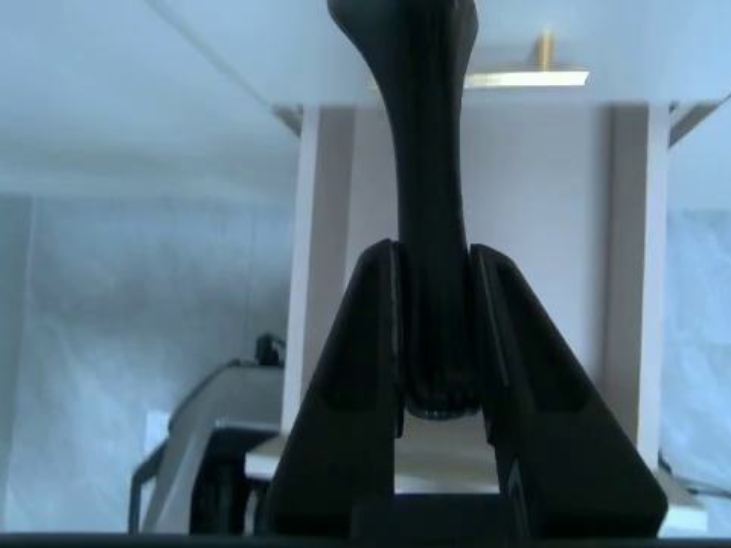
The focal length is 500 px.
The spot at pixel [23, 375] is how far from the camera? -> 121.2 centimetres
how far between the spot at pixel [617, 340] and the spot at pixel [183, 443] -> 68.0 centimetres
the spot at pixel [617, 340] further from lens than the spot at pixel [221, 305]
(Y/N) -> N
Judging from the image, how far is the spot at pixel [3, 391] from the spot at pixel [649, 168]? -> 134.2 centimetres
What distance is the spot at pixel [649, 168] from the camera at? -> 42.7 centimetres
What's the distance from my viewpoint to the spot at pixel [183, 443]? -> 83.1 centimetres
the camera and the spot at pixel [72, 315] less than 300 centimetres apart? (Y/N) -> Y
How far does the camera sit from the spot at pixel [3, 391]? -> 116.4 centimetres
